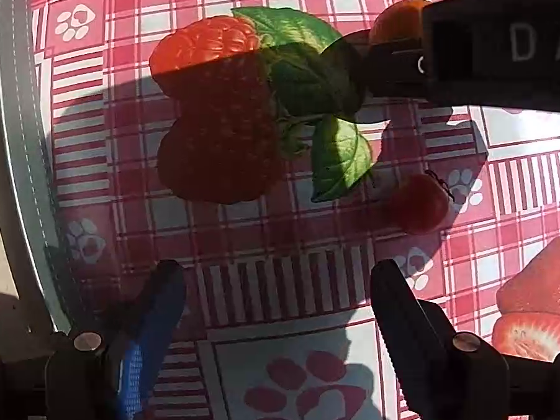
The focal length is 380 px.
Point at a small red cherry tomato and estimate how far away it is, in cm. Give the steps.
Pixel: (420, 202)
Opposite edges: (401, 230), (438, 179)
Apparent size = sqrt((438 - 401)**2 + (230 - 179)**2) = 63 px
Physical size ~ 2.3 cm
Distance = focal length * physical size / apparent size = 380 * 2.3 / 63 = 13.9 cm
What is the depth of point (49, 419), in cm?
4.9
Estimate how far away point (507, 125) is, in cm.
15.3
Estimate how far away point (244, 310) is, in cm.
13.8
